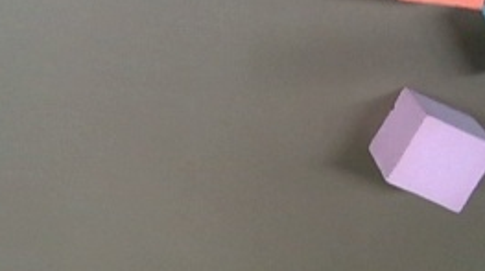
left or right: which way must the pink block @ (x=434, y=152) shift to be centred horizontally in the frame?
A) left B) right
A)
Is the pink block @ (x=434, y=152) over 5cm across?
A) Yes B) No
A)
